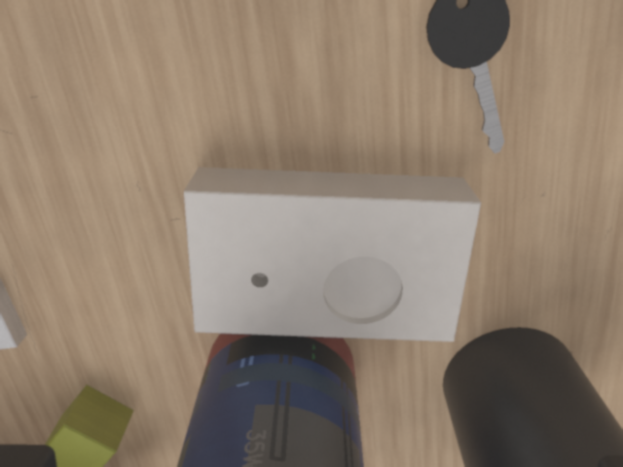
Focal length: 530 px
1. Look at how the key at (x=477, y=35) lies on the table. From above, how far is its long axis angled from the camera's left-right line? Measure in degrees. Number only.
78
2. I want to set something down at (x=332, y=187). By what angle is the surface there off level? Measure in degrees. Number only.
90
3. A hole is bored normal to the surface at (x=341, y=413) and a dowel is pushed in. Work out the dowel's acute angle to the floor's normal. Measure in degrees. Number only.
90
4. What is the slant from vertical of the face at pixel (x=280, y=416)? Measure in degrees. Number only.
0
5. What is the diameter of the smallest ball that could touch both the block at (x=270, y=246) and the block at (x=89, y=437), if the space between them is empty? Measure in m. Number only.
0.072
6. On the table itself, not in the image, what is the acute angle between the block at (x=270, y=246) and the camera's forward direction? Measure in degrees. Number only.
89
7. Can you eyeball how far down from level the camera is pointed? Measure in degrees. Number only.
64
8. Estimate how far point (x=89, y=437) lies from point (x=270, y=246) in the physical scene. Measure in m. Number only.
0.118
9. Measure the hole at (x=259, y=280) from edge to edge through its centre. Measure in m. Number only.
0.006
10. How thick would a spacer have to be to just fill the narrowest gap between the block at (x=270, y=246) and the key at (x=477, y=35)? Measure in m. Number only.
0.013
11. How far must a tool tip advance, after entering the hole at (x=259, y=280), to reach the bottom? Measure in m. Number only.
0.007
